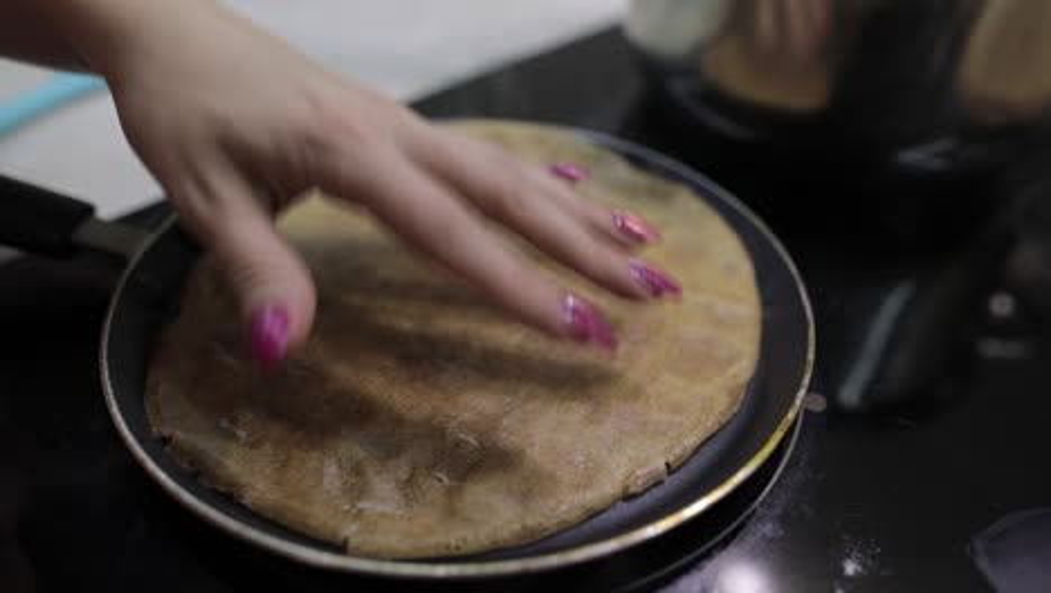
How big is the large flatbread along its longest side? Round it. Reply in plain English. Looks like 0.20 m.
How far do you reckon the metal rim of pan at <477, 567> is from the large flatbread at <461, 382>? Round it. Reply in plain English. Looks like 0.08 m.
